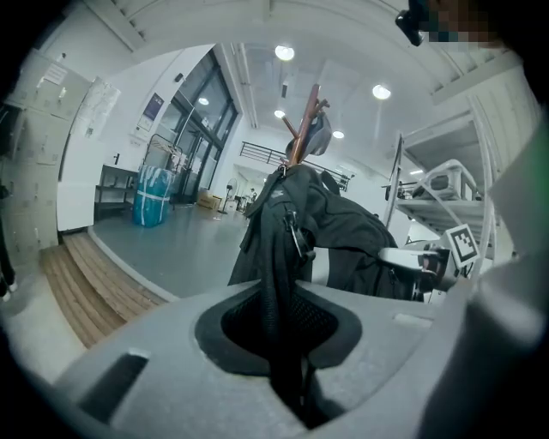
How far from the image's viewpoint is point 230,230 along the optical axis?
2.971 m

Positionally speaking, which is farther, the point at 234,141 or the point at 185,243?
the point at 234,141

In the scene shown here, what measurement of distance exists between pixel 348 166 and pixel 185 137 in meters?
7.080

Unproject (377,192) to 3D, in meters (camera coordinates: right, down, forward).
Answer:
(4.228, -0.983, 4.464)

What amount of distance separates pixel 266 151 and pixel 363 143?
4.661m

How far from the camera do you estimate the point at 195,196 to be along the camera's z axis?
4266mm

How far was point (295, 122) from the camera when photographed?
203.26 inches

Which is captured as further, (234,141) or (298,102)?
(234,141)

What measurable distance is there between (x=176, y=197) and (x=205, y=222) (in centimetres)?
156.9

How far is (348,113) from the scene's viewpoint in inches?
147.44

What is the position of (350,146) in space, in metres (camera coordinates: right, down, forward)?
(3.763, -3.471, 5.395)

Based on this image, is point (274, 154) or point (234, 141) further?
point (274, 154)

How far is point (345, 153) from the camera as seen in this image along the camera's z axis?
5880 millimetres

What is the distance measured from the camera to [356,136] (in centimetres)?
469.2

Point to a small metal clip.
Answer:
(295, 237)

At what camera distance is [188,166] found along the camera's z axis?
3386 millimetres

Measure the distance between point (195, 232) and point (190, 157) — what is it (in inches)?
105.44

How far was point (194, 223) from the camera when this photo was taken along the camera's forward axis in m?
2.485
